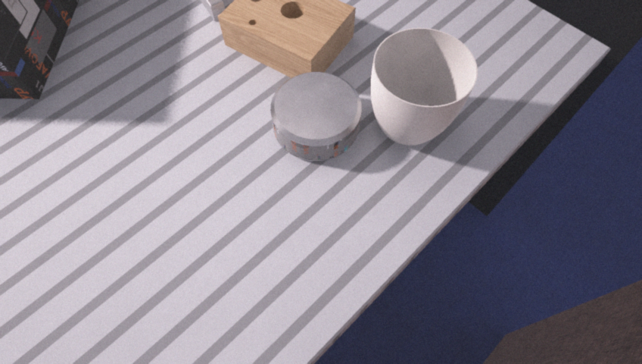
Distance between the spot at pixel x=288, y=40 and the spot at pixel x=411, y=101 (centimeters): 13.8 cm
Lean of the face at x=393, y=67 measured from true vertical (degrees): 9 deg
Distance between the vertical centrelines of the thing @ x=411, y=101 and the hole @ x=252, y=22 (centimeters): 18.3 cm
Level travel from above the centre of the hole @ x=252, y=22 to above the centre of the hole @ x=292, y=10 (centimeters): 4.4 cm
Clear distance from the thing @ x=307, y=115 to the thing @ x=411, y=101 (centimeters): 1.0 cm
